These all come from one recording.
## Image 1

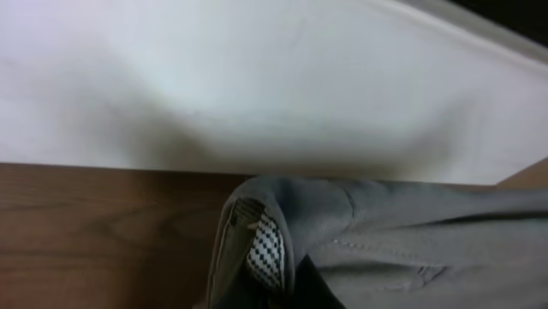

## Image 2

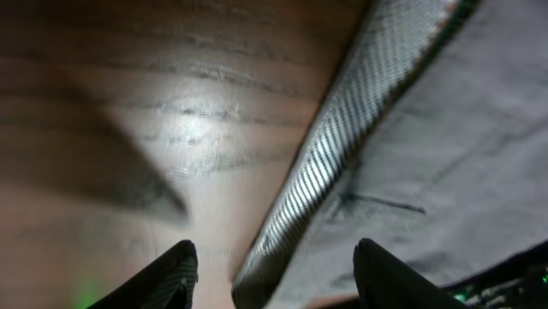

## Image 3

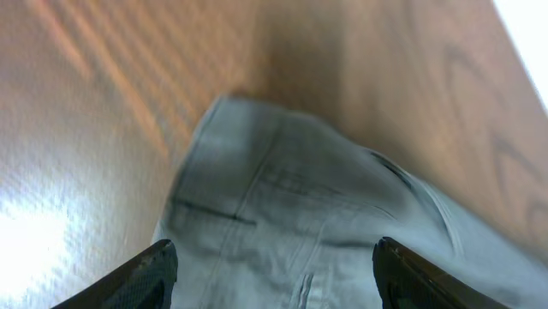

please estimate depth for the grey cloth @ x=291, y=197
The grey cloth @ x=291, y=197 sits about 0.20 metres away.
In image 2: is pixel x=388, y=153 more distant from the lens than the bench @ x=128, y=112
yes
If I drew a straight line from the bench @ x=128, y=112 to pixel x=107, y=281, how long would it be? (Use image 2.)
That's roughly 0.09 metres.
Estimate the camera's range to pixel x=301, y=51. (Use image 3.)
I'd say 0.20 metres.
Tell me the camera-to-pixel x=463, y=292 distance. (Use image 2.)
Pixel x=463, y=292 sits about 0.34 metres away.
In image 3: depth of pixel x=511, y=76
0.29 metres, roughly.
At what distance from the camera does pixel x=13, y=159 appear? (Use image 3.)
Its depth is about 0.14 metres.
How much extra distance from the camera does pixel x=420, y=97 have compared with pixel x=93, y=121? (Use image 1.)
0.10 metres farther.
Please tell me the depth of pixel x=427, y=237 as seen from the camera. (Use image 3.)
Close to 0.25 metres.
